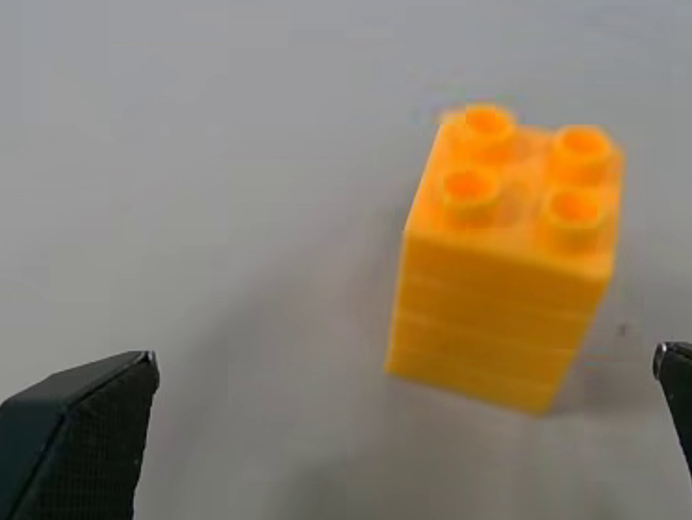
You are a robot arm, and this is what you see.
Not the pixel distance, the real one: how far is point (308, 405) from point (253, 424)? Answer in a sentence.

The actual distance between point (308, 405) and point (253, 424) is close to 0.011 m.

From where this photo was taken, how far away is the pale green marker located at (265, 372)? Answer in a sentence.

There isn't a pale green marker in this view.

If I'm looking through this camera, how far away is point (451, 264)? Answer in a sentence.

The distance from the camera to point (451, 264) is 0.120 m.

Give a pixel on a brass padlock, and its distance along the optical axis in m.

I can't answer that: there isn't a brass padlock in the photo.

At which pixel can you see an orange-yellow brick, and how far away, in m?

(509, 253), 0.115 m

